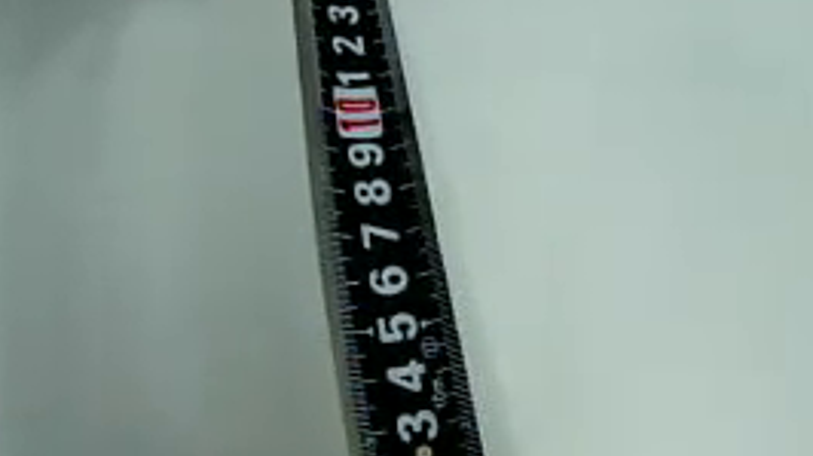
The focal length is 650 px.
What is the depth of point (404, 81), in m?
0.146
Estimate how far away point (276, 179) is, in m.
0.153
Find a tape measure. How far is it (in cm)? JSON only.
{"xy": [404, 387], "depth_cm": 12.0}
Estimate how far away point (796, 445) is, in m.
0.131
